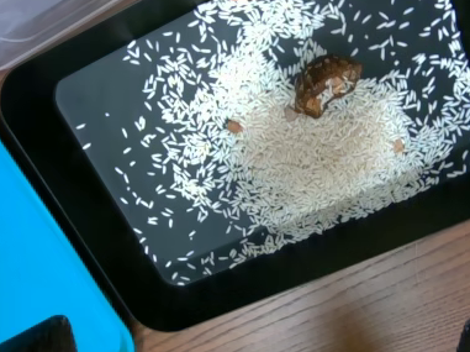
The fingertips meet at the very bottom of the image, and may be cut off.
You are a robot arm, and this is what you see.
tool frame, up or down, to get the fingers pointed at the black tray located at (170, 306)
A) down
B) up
A
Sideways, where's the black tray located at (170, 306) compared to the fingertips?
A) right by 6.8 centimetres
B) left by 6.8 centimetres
B
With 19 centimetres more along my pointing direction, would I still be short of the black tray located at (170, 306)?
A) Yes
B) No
B
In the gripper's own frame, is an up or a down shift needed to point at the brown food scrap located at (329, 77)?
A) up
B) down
A
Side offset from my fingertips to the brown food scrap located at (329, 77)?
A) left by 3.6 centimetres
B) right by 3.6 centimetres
B
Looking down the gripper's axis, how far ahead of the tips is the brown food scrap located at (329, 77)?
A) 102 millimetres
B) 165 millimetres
B
